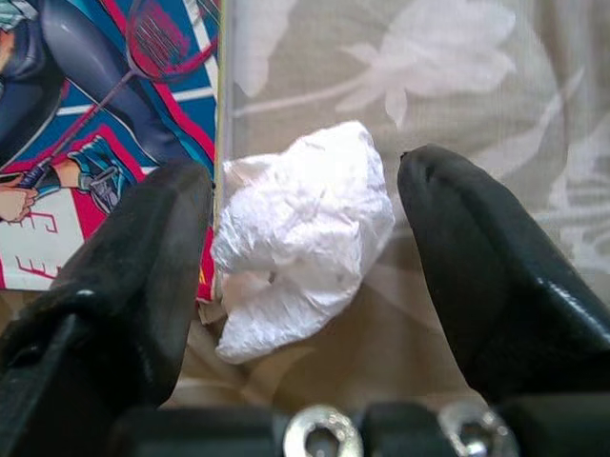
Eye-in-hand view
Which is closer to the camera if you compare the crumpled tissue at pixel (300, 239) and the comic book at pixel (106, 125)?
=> The crumpled tissue
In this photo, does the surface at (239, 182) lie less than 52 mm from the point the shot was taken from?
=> No
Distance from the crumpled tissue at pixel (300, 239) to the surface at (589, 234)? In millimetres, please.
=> 79 mm
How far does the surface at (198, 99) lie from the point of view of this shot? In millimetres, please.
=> 126 mm
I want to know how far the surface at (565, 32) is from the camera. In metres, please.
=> 0.107 m
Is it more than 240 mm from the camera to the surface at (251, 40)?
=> No
